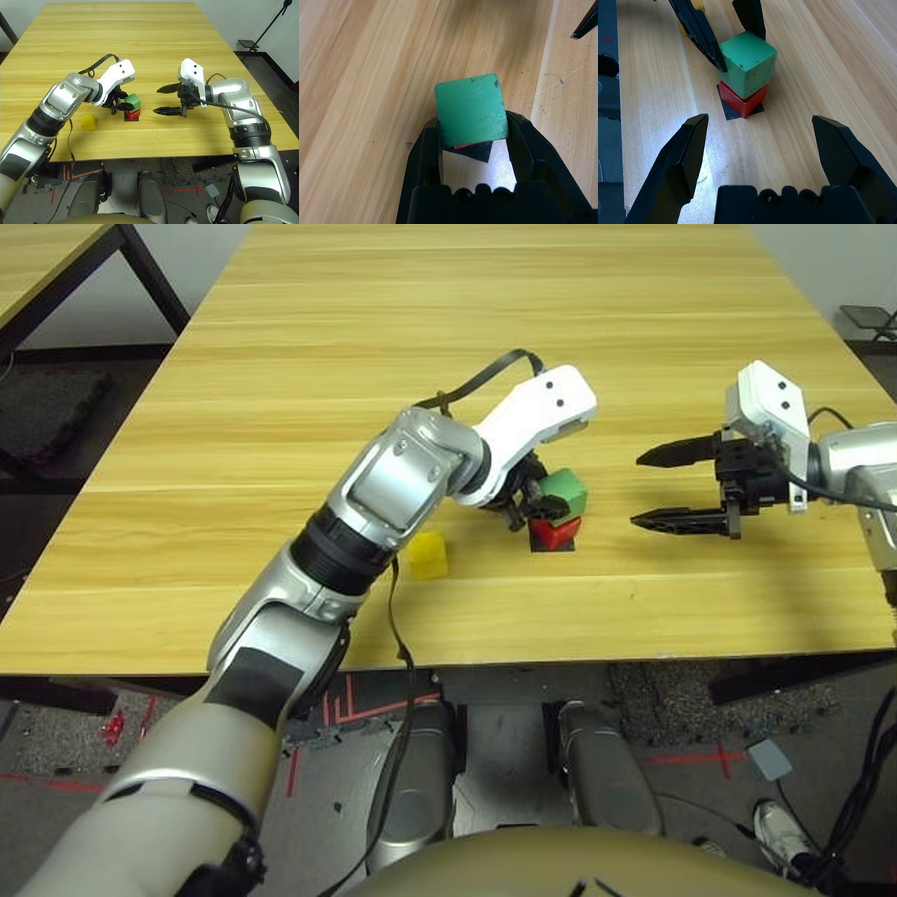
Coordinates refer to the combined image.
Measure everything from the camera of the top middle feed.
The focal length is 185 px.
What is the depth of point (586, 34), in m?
0.210
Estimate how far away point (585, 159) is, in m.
0.183
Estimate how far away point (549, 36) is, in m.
0.211
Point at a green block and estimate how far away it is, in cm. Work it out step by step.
Pixel: (471, 110)
Edges: (438, 116), (504, 105)
Size in the image = sqrt((504 - 438)**2 + (116 - 105)**2) = 67 px
True size ~ 4.2 cm
Distance = focal length * true size / size in the image = 185 * 4.2 / 67 = 11.6 cm
